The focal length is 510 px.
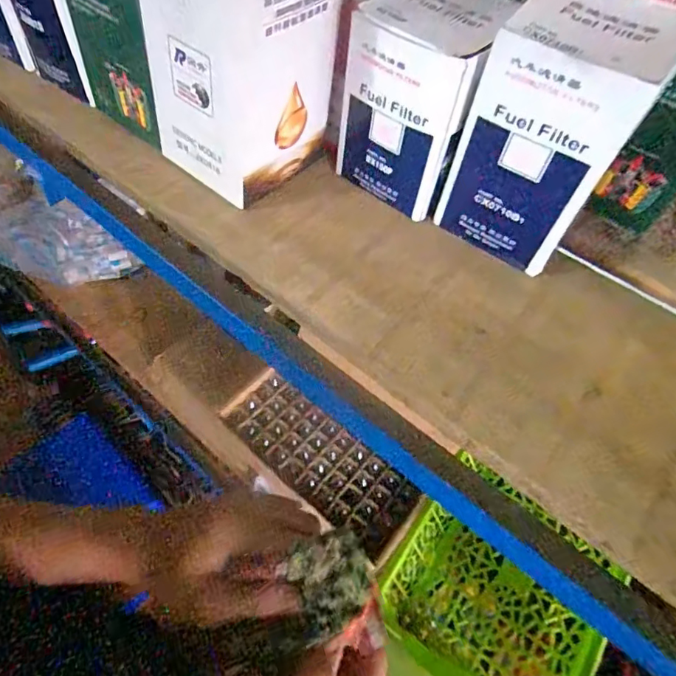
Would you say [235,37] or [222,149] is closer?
[235,37]

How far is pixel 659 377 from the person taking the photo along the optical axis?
13.40 inches

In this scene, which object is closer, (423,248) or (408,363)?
(408,363)

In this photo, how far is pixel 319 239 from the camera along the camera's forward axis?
0.37 m

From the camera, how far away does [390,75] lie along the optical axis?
31.8 cm

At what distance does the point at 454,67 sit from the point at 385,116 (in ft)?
0.20

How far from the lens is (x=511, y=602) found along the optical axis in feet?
2.21

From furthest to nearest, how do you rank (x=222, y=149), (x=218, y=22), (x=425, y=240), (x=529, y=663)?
(x=529, y=663) > (x=425, y=240) > (x=222, y=149) > (x=218, y=22)

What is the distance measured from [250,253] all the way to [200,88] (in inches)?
4.59

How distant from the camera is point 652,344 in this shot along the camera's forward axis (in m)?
0.36

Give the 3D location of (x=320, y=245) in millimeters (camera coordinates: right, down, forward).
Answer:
(-14, -69, 370)

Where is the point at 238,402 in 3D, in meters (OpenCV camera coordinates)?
(-0.138, 0.083, 0.698)

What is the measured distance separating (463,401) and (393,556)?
1.307 feet

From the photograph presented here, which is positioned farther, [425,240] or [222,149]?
[425,240]

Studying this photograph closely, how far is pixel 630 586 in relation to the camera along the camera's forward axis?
0.29 m

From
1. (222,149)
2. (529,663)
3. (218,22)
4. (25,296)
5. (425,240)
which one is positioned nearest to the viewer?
(218,22)

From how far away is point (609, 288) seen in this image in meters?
0.39

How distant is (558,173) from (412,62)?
0.362ft

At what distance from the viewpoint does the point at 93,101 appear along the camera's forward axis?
0.43 m

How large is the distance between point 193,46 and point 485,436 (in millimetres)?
294

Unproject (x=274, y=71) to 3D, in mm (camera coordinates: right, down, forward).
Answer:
(-42, -173, 313)

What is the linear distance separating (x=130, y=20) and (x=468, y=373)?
0.33 meters

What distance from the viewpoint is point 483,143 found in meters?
0.32
